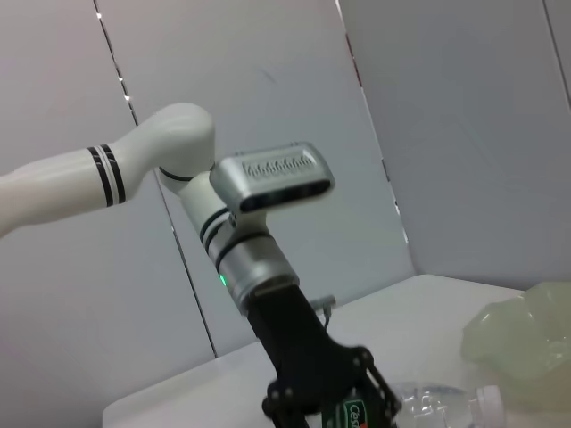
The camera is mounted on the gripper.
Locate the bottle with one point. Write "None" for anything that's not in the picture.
(429,406)
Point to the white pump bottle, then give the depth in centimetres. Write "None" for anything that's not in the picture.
None
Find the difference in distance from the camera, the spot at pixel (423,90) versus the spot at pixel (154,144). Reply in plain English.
The spot at pixel (423,90) is more remote from the camera than the spot at pixel (154,144) by 33.9 centimeters.
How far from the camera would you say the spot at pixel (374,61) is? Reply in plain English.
Relative to the camera, the spot at pixel (374,61) sits at a depth of 91.1 centimeters.
